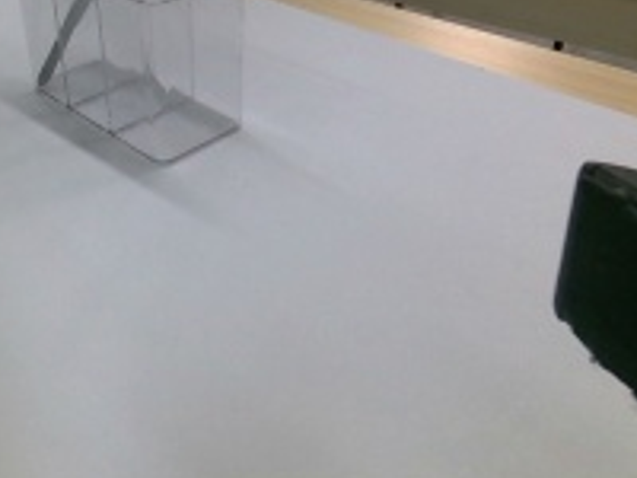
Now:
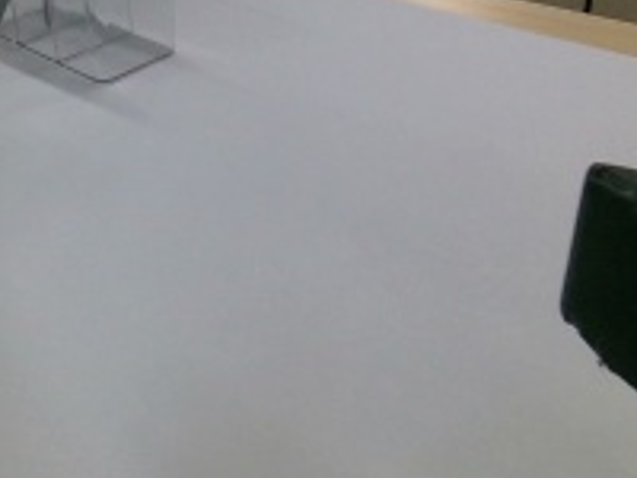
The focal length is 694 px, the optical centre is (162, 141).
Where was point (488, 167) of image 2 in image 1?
hidden
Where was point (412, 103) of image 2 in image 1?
[519, 211]
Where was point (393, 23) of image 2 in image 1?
[486, 100]
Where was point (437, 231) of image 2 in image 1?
[568, 400]
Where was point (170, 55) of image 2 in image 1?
[235, 131]
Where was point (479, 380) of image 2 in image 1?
out of view
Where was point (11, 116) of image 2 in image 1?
[58, 200]
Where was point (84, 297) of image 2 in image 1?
[142, 468]
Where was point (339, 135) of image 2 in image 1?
[435, 250]
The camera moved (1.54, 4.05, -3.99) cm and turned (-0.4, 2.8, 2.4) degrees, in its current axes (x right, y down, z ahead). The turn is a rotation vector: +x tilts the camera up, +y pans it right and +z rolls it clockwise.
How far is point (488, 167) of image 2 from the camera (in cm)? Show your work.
Same point in image 1: hidden, so can't triangulate
Depth by eye ≈ 29.4 cm
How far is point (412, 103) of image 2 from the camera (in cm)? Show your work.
Same point in image 1: (519, 211)
Lens distortion: small
With the camera's turn undone = (519, 211) rotated by (0.4, -2.8, -2.4) degrees = (479, 191)
Disparity in y = 191 - 103 = 88 px
Pixels from centre = 191 - 141 = 50 px
Depth = (focal length * move down - pixels from centre * move ahead) / disparity = (694 * 4.05 - 50 * (-3.99)) / 88 = (2810.7 - (-199.5)) / 88 = 3010.2 / 88 = 34.2 cm
